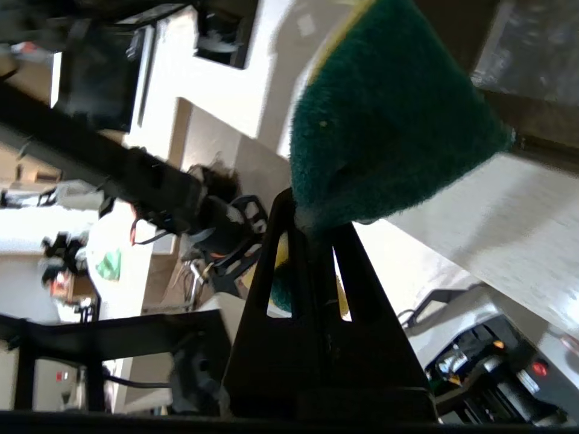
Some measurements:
<question>How far is point (452, 20) from me, looking through this camera, in m?</question>
<answer>I'd estimate 0.522m.</answer>
<question>Give me the range from the camera to point (80, 246). Report lengths in m.</question>
<answer>It's 1.954m away.</answer>
<question>depth of point (41, 313)
Report lengths in m.</question>
<answer>Looks like 4.336m.</answer>
<question>Work out which of point (155, 195) and point (570, 317) is closer to the camera.</question>
<answer>Point (570, 317), it seems.</answer>
<question>Point (286, 53) vs point (58, 123): how much deeper into the scene is the first, in m?</question>
<answer>Looks like 0.140m.</answer>
<question>how far is it point (41, 313) to point (58, 123)
Report lengths in m.</question>
<answer>Somewhere around 4.831m.</answer>
<question>How far does point (155, 195) sit from point (80, 246), in m?</question>
<answer>Roughly 1.687m.</answer>
<question>Please determine how far apart point (452, 20) and point (286, 53) are. Report lengths in m.</question>
<answer>Best guess: 0.237m.</answer>
